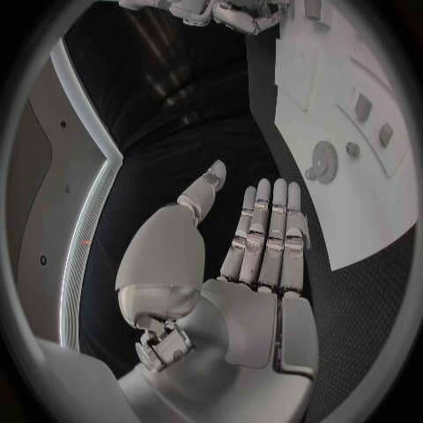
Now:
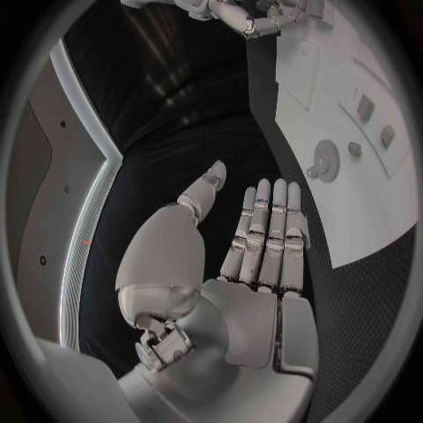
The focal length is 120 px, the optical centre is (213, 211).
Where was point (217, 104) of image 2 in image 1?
[217, 104]
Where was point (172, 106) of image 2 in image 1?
[172, 106]
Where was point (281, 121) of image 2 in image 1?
[280, 122]
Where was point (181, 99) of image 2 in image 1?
[182, 99]
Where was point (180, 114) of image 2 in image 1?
[180, 114]
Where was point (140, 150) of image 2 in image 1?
[140, 150]
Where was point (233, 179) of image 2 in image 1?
[232, 179]
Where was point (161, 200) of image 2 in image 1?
[161, 200]
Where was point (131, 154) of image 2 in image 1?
[132, 154]
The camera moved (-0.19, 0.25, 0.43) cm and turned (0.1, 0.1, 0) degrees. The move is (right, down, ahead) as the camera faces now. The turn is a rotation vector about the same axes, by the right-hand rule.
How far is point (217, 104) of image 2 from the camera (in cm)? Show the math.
Same point in image 1: (217, 104)
Lens distortion: too large to triangulate
Estimated depth ≈ 108.1 cm
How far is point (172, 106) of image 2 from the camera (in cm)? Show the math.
Same point in image 1: (172, 106)
Lens distortion: too large to triangulate
Estimated depth ≈ 108.4 cm
